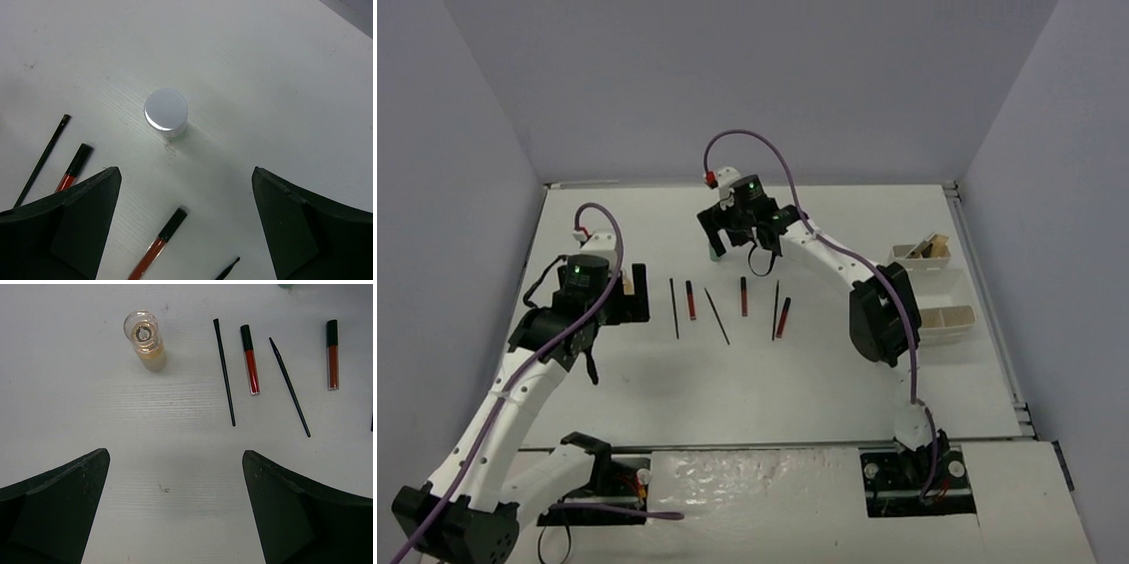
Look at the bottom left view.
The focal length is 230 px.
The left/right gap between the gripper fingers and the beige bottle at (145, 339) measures 35 millimetres to the left.
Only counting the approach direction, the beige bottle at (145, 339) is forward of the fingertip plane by 140 millimetres.
